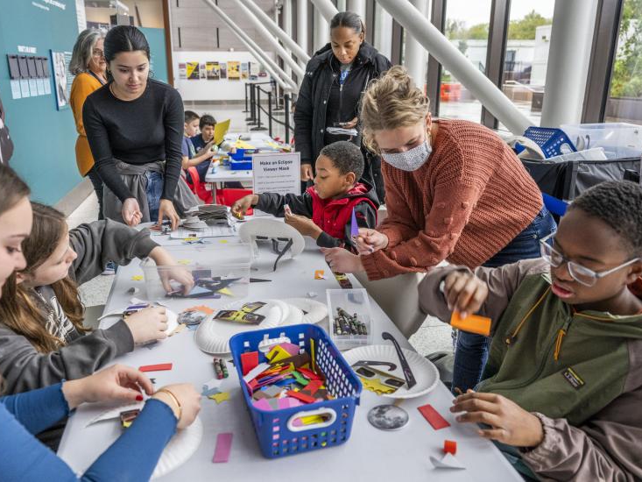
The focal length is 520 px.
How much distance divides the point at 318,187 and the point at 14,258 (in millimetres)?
1637

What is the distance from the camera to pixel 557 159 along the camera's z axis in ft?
7.21

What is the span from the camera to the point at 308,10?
36.5 ft

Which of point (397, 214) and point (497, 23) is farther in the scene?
point (497, 23)

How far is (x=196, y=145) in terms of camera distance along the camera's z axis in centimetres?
556

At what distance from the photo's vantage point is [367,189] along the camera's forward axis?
8.04 feet

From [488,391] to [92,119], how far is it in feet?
6.74

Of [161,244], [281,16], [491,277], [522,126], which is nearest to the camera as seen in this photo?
[491,277]

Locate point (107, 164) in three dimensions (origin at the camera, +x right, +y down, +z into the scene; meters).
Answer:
(-1.01, -0.36, 2.43)

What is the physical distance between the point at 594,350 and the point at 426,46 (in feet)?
6.50

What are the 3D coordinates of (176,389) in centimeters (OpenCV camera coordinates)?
(-27, 27, 96)

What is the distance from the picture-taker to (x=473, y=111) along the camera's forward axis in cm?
518

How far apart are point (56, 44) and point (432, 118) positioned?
530 centimetres

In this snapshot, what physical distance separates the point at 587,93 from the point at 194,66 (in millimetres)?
10973

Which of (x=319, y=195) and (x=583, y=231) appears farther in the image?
(x=319, y=195)

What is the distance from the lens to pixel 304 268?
1.83 metres

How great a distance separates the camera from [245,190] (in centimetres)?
337

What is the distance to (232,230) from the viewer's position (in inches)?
88.1

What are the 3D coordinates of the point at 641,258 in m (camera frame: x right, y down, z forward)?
(0.61, 0.03, 1.04)

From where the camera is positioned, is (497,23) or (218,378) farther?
(497,23)

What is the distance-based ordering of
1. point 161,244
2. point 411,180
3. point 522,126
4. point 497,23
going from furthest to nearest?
point 497,23 > point 522,126 > point 161,244 > point 411,180

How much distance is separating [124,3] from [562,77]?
11727 millimetres

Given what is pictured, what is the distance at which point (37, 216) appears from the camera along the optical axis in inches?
49.5
